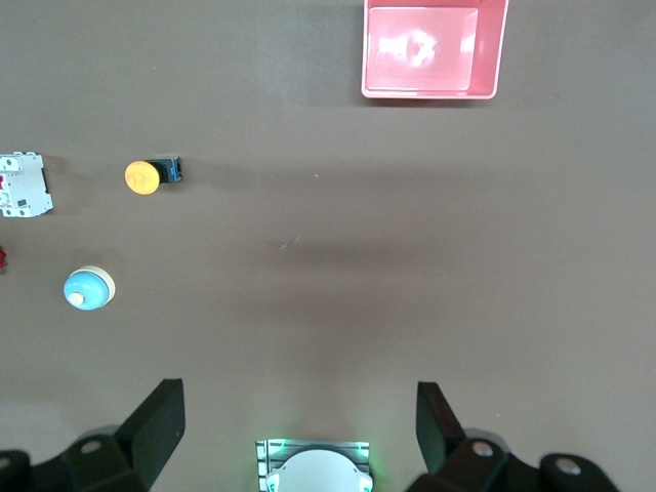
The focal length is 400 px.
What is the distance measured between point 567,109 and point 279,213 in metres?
0.39

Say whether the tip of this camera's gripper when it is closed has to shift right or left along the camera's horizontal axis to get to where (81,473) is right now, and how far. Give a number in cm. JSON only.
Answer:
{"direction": "left", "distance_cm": 5.0}

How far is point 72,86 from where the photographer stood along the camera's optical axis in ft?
1.62

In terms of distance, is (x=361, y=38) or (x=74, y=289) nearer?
(x=361, y=38)

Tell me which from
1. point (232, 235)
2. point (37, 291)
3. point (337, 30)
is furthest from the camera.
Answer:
point (37, 291)

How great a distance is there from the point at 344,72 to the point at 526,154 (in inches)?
10.12

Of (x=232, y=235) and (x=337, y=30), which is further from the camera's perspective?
(x=232, y=235)

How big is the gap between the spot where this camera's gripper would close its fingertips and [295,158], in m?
0.40

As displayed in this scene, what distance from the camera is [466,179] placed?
526 millimetres

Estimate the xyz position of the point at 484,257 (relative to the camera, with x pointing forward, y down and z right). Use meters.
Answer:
(0.564, 0.015, 0.219)

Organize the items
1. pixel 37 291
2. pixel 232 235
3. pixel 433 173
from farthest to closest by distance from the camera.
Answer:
pixel 37 291
pixel 232 235
pixel 433 173

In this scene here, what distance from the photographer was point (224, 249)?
1.861 ft

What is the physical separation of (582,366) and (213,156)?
643mm

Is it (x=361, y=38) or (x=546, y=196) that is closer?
(x=361, y=38)

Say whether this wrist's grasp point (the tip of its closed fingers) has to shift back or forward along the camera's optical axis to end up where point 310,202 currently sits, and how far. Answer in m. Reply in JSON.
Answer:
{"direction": "forward", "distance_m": 0.378}

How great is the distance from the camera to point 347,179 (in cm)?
53.0

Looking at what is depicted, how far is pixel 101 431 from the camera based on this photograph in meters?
0.69

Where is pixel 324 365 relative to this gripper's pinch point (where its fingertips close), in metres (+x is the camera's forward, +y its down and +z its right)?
(0.469, 0.128, 0.001)

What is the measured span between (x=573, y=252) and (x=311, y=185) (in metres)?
0.38

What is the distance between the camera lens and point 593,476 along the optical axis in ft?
0.31

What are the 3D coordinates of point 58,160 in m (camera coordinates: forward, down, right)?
(0.526, -0.117, -0.364)

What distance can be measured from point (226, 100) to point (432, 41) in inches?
10.28

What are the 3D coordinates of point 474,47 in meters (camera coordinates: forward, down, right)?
(0.469, -0.238, 0.171)

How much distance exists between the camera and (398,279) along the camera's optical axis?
1.898ft

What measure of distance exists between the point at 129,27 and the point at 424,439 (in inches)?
21.37

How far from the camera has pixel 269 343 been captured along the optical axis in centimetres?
62.0

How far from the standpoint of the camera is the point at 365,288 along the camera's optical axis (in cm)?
58.5
